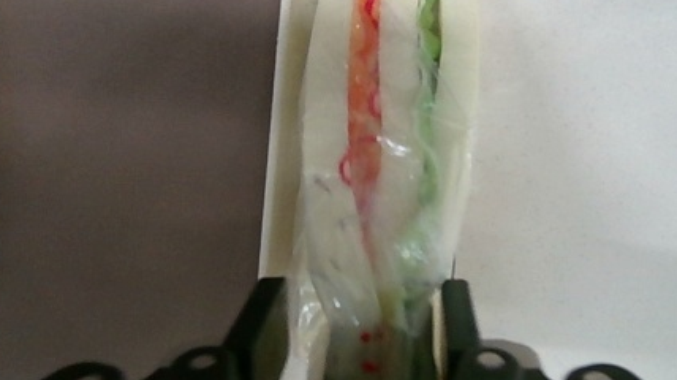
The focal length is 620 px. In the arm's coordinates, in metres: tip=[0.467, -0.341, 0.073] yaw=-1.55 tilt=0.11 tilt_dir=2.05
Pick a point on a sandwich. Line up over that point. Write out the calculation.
Sandwich: at (383, 121)
Where the gripper would land: (365, 309)
Error right in the image ≈ 0.004 m
Error up in the image ≈ 0.050 m
Image right, in the arm's axes = (cos(yaw), sin(yaw)) = (cos(-1.55), sin(-1.55)) = (0.021, -1.000)
Image up, in the arm's axes = (-sin(yaw), cos(yaw)) = (1.000, 0.021)
Move = error right · image right + error up · image up = 0.004 · (0.021, -1.000) + 0.050 · (1.000, 0.021) = (0.050, -0.003) m
Target = tip + move = (0.467, -0.341) + (0.050, -0.003) = (0.517, -0.344) m
Distance to move = √(0.050² + (-0.003)²) = 0.050 m
Lined up before moving (within 0.02 m)? 0.050 ≥ 0.02, so no
